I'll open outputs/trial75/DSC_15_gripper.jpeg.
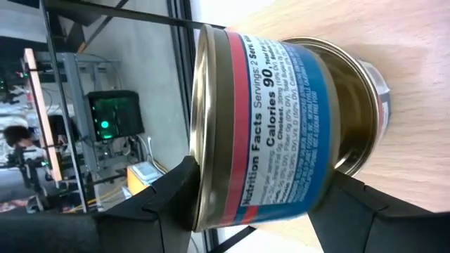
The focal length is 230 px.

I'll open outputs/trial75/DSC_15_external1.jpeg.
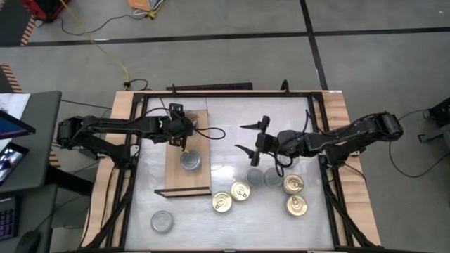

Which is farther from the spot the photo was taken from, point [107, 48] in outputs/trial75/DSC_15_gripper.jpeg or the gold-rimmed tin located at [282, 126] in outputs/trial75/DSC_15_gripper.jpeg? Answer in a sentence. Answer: Seen from the camera, of point [107, 48] in outputs/trial75/DSC_15_gripper.jpeg and the gold-rimmed tin located at [282, 126] in outputs/trial75/DSC_15_gripper.jpeg the further one is point [107, 48] in outputs/trial75/DSC_15_gripper.jpeg.
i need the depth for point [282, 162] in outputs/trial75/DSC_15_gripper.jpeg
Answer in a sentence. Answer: Point [282, 162] in outputs/trial75/DSC_15_gripper.jpeg is at a depth of 72 mm.
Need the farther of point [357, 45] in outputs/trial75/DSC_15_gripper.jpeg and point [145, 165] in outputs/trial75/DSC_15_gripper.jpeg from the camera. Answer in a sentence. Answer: Comparing point [145, 165] in outputs/trial75/DSC_15_gripper.jpeg and point [357, 45] in outputs/trial75/DSC_15_gripper.jpeg, the more distant object is point [145, 165] in outputs/trial75/DSC_15_gripper.jpeg.
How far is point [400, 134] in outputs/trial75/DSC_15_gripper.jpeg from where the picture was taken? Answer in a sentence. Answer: The depth of point [400, 134] in outputs/trial75/DSC_15_gripper.jpeg is 135 mm.
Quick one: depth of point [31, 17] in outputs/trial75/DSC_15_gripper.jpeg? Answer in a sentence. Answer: The camera sees point [31, 17] in outputs/trial75/DSC_15_gripper.jpeg at a depth of 3057 mm.
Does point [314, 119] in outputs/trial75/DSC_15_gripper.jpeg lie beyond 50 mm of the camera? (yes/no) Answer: yes
